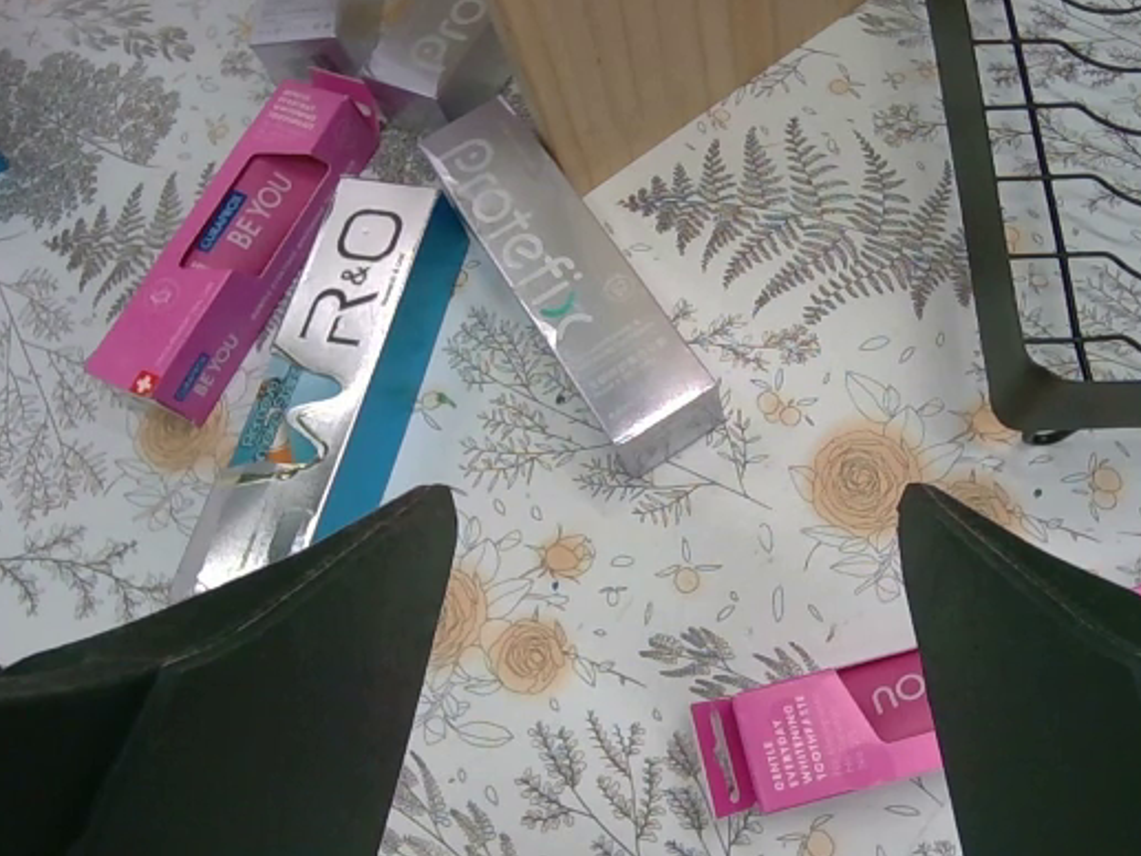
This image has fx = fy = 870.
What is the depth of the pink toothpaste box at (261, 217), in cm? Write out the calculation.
Real span ~ 17.2 cm
Endpoints: (142, 396), (352, 81)
Apparent span = sqrt((352 - 142)**2 + (396 - 81)**2) = 379 px
Distance = focal length * real span / apparent span = 870 * 17.2 / 379 = 39.5 cm
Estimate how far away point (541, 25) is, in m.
0.305
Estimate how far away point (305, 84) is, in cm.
39.4
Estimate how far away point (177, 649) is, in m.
0.077
